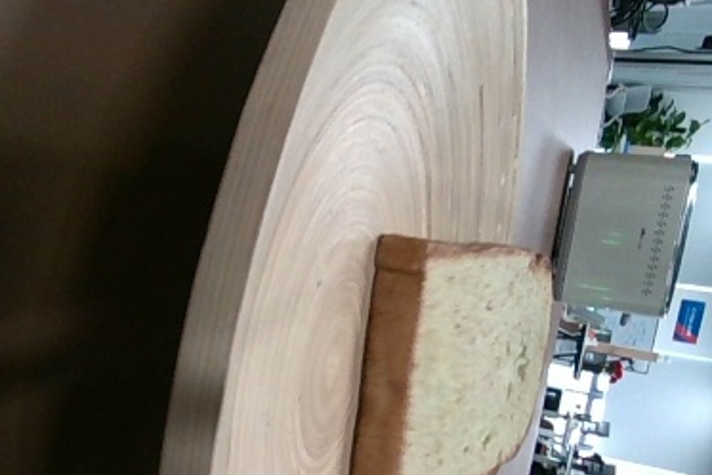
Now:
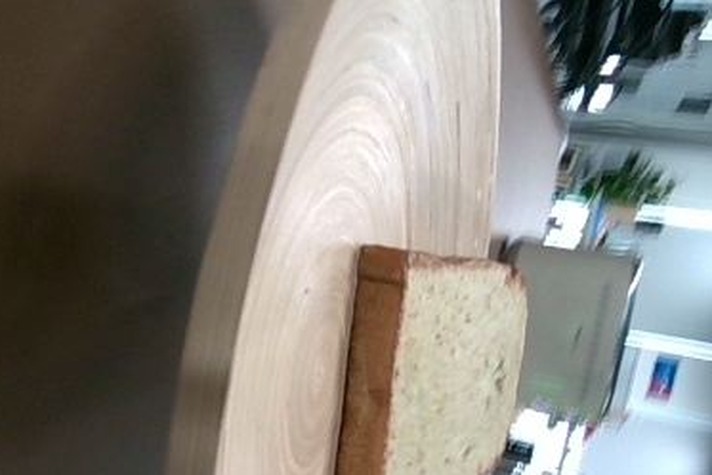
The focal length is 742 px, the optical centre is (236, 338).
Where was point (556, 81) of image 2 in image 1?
[610, 10]
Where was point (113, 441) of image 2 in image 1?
hidden
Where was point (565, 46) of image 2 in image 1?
out of view
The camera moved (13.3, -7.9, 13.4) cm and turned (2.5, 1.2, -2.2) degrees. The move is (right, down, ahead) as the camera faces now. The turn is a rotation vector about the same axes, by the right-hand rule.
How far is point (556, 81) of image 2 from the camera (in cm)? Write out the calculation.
In image 1: (610, 10)
Lens distortion: small
With the camera's turn undone = (610, 10) rotated by (-2.5, -1.2, 2.2) degrees = (596, 65)
Shift in x = 596 - 556 = 40 px
Pixels from centre = 596 - 236 = 360 px
Depth = (focal length × move right - pixels from centre × move ahead) / shift = (742 × 13.3 - 360 × 13.4) / 40 = (9868.6 - 4824) / 40 = 5044.6 / 40 = 126.1 cm
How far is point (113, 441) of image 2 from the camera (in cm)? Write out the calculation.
In image 1: hidden, so can't triangulate
Depth by eye ≈ 25.0 cm
